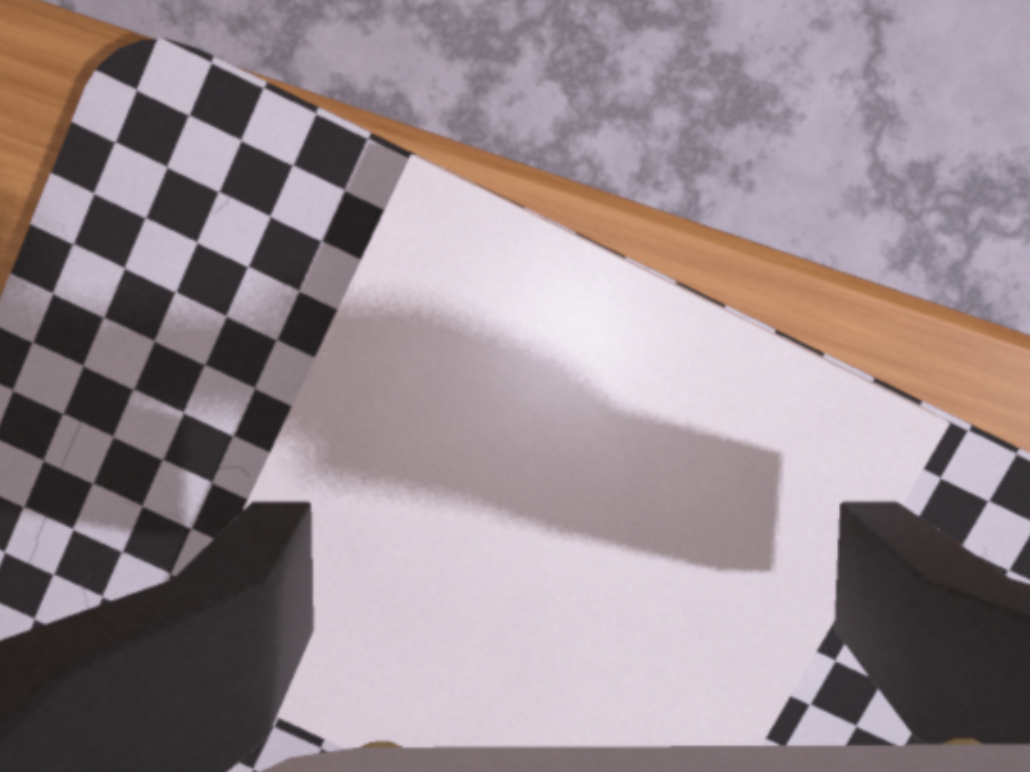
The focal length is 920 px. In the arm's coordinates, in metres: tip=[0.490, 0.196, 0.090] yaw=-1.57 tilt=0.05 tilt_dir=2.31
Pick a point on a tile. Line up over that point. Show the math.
Tile: pixel (564, 493)
Where the gripper would land: (571, 527)
Offset right in the picture ≈ -0.001 m
Offset up in the picture ≈ 0.005 m
Picture right, in the arm's axes = (cos(yaw), sin(yaw)) = (cos(-1.57), sin(-1.57)) = (0.001, -1.000)
Picture up, in the arm's axes = (-sin(yaw), cos(yaw)) = (1.000, 0.001)
Move = offset right * picture right + offset up * picture up = -0.001 * (0.001, -1.000) + 0.005 * (1.000, 0.001) = (0.005, 0.001) m
Goal = tip + move = (0.490, 0.196) + (0.005, 0.001) = (0.495, 0.197) m
Length of the move = sqrt(0.005^2 + 0.001^2) = 0.005 m
Lined up before moving (within 0.02 m)? 0.005 < 0.02, so yes
